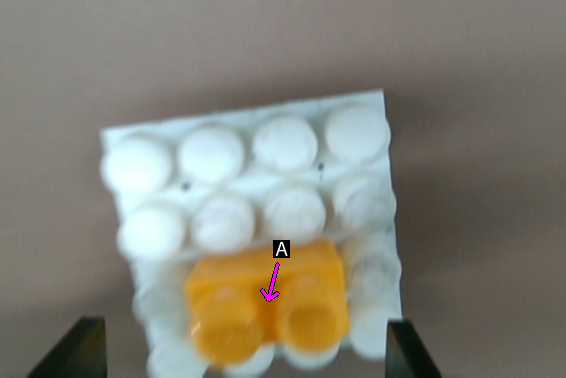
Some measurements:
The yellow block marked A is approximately 4.1 centimeters in width.
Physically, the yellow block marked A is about 6.0 centimeters in length.
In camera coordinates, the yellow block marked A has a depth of 18.6 centimeters.
